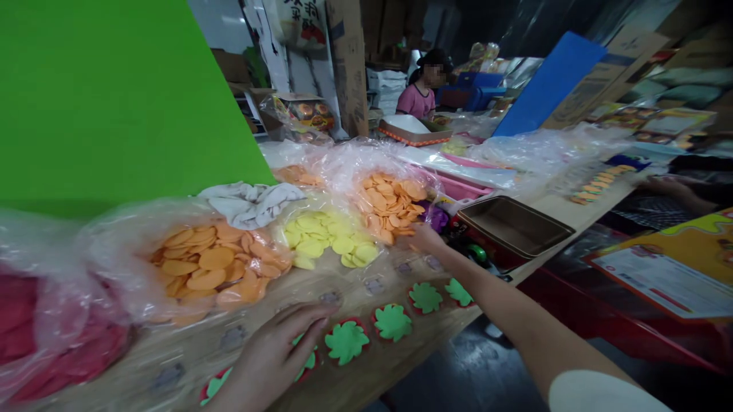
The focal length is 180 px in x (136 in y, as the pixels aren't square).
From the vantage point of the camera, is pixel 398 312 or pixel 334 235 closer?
pixel 398 312

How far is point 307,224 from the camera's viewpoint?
18.96 inches

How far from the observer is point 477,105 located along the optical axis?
201.9 cm

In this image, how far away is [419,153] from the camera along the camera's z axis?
693 mm

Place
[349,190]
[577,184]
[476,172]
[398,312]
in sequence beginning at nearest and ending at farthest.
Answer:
[398,312]
[349,190]
[476,172]
[577,184]

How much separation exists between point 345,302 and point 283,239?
22.6 centimetres

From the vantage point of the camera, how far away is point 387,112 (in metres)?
3.220

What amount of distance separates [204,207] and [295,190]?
0.626 ft

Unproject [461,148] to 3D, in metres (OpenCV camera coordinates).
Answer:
(0.527, -0.435, 1.047)

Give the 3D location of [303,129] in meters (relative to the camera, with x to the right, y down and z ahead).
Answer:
(-0.320, -0.481, 0.861)

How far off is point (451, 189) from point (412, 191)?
121 millimetres

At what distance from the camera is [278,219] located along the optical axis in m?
0.399

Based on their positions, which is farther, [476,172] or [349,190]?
[476,172]

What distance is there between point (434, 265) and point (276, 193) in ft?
1.419

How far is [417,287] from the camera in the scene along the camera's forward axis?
38.0cm

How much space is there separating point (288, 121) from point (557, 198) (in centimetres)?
129.9

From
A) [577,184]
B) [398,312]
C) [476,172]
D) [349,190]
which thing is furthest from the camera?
[577,184]

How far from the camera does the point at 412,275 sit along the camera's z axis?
42.6 centimetres

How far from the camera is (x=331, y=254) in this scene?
1.548 feet

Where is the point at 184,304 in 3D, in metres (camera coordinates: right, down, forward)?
(-0.364, 0.259, 0.350)

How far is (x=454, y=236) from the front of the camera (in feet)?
1.692

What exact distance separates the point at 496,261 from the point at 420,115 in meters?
1.597

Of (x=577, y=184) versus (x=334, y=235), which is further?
(x=577, y=184)
